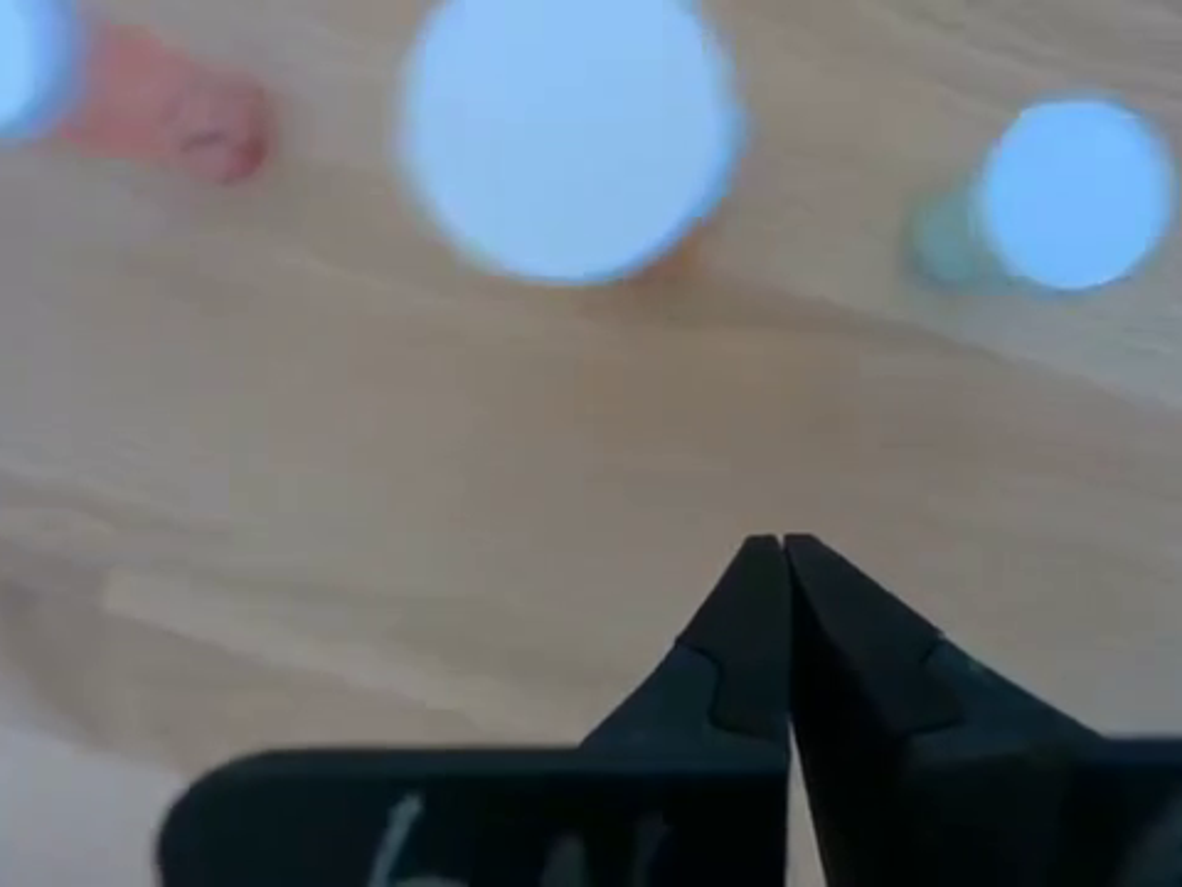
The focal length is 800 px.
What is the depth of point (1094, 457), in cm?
17.4
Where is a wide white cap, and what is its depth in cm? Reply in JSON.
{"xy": [1077, 188], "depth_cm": 11.1}
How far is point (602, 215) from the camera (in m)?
0.106
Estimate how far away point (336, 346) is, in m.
0.181
